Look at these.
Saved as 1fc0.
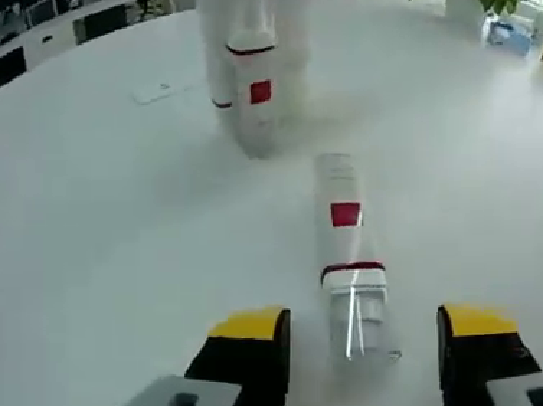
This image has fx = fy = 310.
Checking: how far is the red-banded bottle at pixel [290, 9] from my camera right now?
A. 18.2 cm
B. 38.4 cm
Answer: A.
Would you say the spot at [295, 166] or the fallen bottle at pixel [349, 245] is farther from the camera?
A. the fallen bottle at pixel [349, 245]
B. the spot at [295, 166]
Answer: B.
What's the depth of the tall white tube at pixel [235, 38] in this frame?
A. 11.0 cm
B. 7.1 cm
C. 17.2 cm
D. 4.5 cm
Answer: C.
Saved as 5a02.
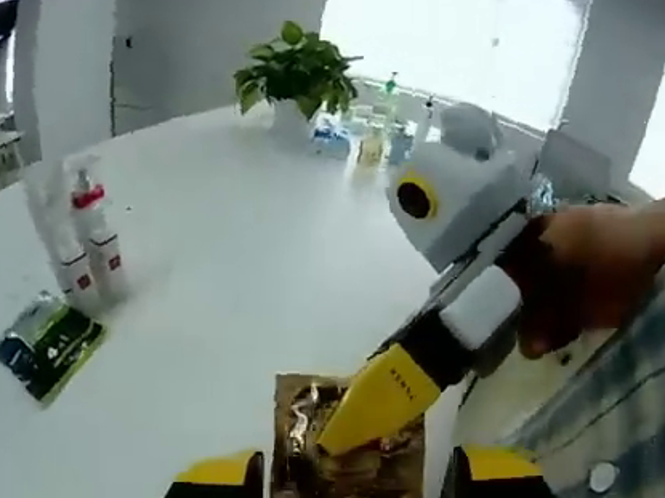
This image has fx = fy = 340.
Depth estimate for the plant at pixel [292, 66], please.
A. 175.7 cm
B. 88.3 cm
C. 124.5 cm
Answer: B.
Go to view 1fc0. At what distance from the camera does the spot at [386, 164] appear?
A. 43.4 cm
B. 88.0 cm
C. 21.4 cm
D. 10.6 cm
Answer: C.
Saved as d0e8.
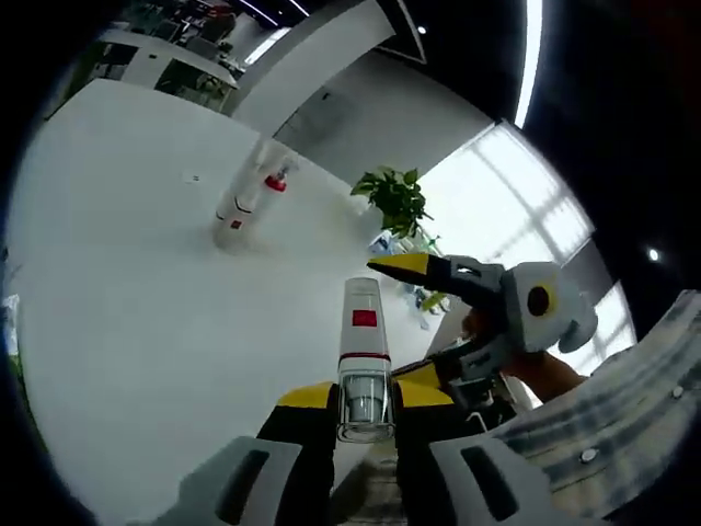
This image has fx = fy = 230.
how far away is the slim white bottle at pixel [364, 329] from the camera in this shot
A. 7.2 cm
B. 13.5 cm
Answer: B.
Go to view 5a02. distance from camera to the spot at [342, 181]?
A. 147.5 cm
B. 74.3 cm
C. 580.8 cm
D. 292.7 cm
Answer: B.
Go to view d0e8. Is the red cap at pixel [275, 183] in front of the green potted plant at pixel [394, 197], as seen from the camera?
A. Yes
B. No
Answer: A.
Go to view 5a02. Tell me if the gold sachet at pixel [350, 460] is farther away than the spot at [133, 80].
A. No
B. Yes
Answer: A.
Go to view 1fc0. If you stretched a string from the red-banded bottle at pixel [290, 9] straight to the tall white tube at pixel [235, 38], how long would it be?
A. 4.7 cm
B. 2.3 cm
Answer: A.
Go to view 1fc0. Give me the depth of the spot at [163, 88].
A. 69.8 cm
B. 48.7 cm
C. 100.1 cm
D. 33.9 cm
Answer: D.
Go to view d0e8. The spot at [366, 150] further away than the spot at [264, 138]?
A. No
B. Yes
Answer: B.
